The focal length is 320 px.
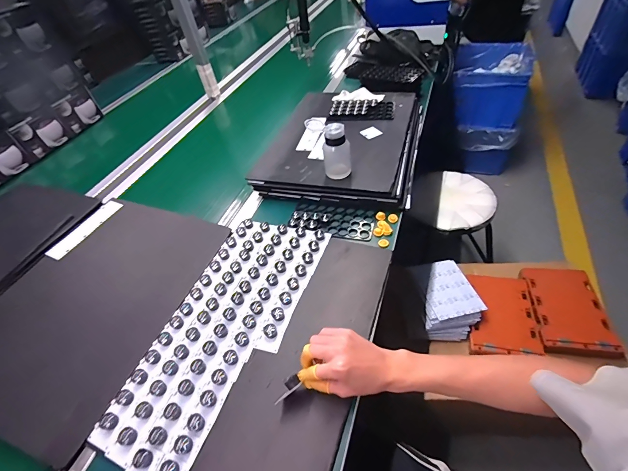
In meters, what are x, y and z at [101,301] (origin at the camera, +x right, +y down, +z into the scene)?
(-0.476, 0.148, 0.721)

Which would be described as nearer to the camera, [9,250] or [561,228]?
[9,250]

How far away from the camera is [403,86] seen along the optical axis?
3.328 ft

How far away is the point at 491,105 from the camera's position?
4.976ft

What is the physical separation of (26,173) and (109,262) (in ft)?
2.080

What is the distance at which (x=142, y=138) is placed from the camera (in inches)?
55.89

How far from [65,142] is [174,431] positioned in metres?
1.163

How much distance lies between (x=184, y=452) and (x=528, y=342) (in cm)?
80.1

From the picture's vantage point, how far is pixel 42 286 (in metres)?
0.677

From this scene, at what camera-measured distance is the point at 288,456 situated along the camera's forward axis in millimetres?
446

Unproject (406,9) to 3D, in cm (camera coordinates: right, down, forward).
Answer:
(35.6, -87.2, 124.2)

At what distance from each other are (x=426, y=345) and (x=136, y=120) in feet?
4.699

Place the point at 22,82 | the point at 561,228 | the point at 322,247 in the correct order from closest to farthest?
1. the point at 322,247
2. the point at 22,82
3. the point at 561,228

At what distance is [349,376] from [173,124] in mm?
1140

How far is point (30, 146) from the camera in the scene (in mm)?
1061

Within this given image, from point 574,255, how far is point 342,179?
1.385 meters

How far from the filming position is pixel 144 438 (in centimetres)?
47.0

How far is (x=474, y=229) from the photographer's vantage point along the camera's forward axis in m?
1.038

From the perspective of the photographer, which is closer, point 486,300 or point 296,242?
point 296,242

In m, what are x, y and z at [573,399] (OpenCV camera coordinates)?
(0.243, 0.153, 0.301)

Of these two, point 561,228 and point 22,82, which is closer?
point 22,82

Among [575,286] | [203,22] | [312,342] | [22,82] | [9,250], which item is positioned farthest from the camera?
[203,22]

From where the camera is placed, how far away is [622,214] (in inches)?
55.44
